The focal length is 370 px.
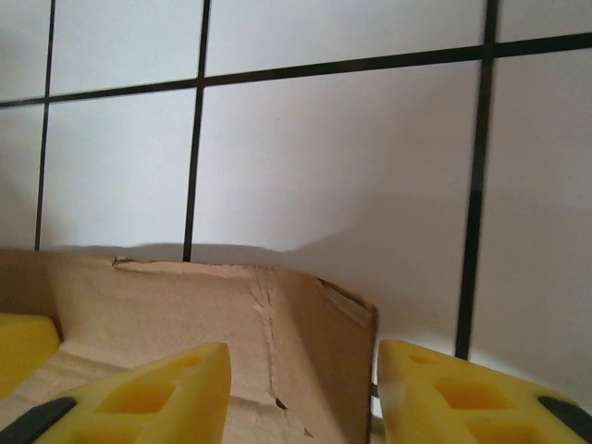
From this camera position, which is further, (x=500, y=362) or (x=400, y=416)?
(x=500, y=362)

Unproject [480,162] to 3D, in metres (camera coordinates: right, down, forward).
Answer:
(0.051, -0.017, 0.099)

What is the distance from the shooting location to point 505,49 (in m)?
0.10

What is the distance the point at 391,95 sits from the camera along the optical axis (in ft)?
0.36

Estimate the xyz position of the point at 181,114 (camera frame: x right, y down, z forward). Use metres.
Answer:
(-0.046, -0.045, 0.146)

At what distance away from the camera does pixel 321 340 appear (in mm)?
116

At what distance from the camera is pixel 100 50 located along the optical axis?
0.17 metres

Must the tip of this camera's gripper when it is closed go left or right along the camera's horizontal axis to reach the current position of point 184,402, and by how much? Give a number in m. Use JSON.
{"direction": "left", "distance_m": 0.021}

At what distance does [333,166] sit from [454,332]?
0.06 m

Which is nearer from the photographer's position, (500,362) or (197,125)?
(500,362)

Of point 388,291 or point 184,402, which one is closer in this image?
point 184,402

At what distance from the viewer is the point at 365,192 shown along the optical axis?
11.3 centimetres

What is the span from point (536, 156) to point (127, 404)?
0.363ft

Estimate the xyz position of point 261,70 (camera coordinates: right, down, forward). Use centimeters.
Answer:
(-1.2, -5.5, 13.0)

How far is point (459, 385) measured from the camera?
70 mm

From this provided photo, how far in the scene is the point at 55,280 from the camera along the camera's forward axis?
0.581ft

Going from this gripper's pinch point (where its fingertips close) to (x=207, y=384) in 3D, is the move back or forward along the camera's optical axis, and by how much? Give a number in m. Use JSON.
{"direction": "back", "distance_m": 0.020}

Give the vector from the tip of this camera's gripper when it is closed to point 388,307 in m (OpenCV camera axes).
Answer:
(0.026, -0.010, 0.016)

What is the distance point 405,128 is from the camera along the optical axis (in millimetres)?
108

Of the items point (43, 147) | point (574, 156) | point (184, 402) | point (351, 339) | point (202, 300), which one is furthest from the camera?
point (43, 147)

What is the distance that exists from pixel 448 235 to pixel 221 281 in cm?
8.0

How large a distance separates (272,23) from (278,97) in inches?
1.07

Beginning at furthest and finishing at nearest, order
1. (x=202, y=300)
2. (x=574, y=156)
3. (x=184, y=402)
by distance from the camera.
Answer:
(x=202, y=300) > (x=574, y=156) > (x=184, y=402)

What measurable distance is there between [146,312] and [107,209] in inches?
1.98

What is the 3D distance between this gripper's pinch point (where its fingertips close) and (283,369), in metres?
0.03

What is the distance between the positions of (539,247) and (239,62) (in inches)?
4.49

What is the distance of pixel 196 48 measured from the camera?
143 mm
